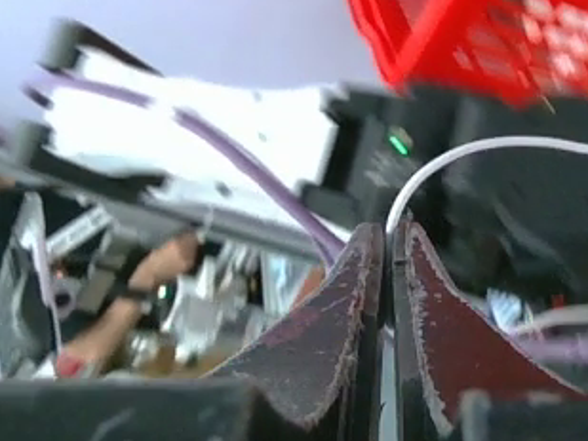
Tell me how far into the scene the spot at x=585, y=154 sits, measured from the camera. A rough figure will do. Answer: 0.25 metres
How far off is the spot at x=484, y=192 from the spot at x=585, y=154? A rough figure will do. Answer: 0.04 metres
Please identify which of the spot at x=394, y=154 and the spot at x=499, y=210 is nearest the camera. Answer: The spot at x=499, y=210
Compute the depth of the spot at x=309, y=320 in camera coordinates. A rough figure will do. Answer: 0.10 metres
